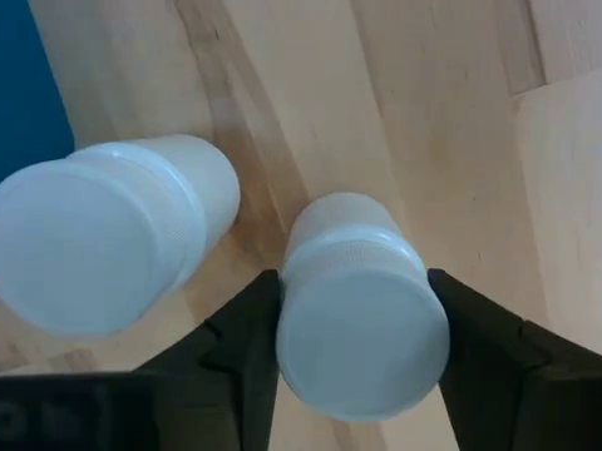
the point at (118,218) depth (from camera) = 3 in
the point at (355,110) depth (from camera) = 6 in
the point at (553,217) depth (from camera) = 6 in
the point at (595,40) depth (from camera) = 5 in
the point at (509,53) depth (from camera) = 5 in
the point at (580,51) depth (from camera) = 5 in
